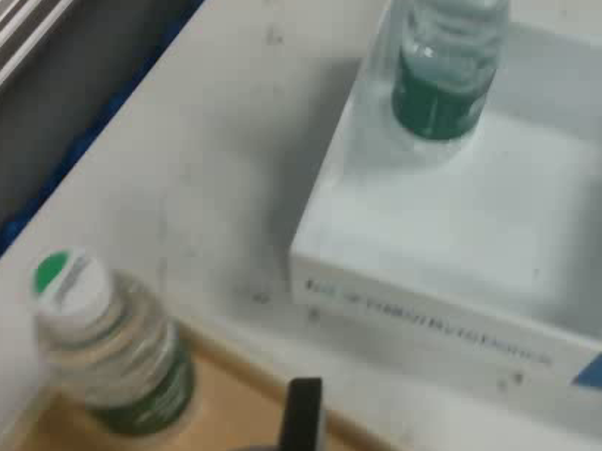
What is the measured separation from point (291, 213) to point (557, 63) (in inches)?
7.97

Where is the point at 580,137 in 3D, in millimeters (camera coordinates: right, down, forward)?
(192, -61, 602)

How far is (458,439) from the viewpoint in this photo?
51.4cm

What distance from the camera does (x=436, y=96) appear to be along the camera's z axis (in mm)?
527

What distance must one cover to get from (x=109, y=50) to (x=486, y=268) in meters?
0.420

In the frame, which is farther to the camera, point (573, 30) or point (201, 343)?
point (573, 30)

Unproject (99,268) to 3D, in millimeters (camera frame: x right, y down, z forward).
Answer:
(-82, 18, 372)

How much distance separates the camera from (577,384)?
509 millimetres

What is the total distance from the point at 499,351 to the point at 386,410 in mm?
75

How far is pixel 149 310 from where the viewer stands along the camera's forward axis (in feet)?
1.336

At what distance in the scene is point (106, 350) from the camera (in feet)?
1.275

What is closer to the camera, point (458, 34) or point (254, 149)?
point (458, 34)

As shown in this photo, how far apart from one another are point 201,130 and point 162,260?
0.329 feet

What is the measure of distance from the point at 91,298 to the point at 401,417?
22.6 cm

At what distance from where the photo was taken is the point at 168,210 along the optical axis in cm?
58.8

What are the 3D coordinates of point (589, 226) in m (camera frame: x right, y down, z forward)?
(0.189, 0.001, 0.573)

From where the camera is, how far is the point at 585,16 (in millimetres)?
664

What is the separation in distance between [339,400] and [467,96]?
0.645ft

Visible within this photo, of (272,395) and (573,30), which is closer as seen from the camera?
(272,395)

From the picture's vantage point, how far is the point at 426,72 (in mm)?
516

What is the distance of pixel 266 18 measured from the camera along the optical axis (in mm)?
662
